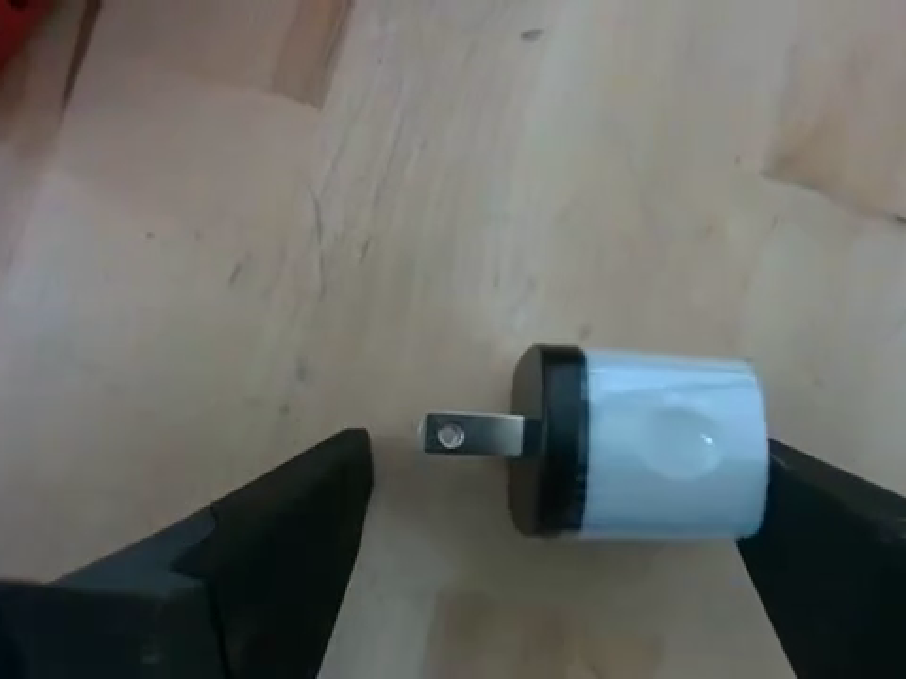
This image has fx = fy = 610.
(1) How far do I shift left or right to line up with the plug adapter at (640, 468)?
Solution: 0.012 metres to the right
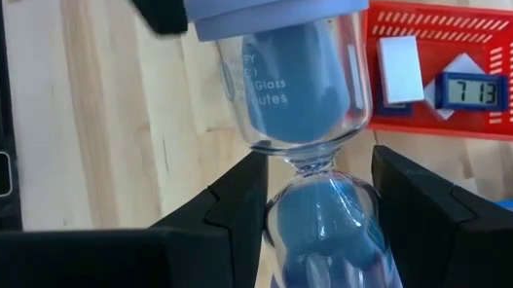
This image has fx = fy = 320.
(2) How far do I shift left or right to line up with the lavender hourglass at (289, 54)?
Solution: 0.012 metres to the left
